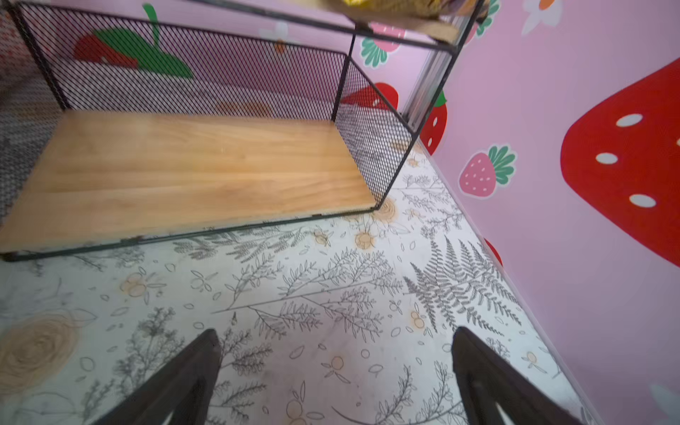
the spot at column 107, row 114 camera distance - 9.5 in
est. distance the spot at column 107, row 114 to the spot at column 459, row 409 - 15.7 in
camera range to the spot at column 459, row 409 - 6.7 in
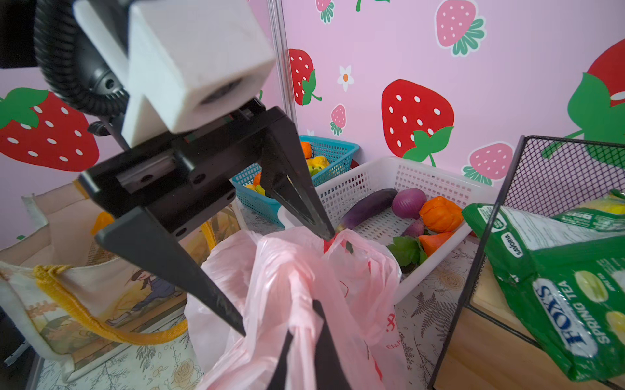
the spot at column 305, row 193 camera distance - 5.5 in
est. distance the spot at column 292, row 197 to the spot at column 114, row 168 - 4.1 in
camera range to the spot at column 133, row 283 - 12.0 in
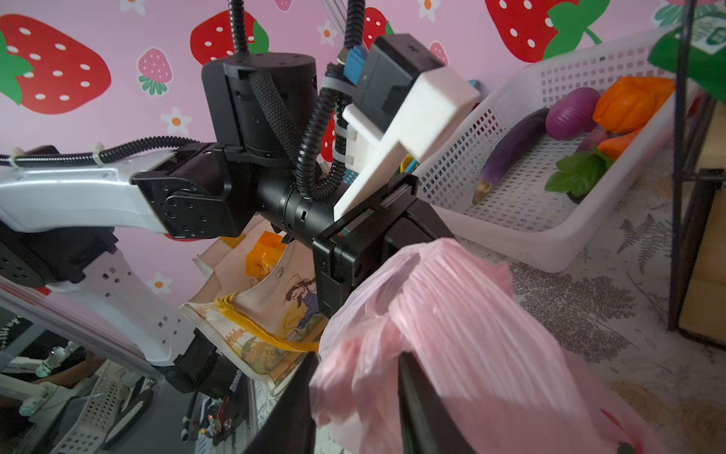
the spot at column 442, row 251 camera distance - 3.7 in
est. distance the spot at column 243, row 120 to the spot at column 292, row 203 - 2.4 in
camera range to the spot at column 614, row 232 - 11.5 in
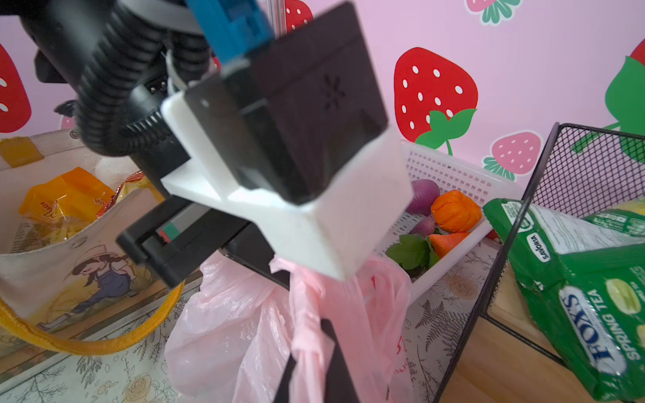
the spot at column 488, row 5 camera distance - 15.1 in
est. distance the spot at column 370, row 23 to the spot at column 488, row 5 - 9.1 in
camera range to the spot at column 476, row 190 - 18.7 in
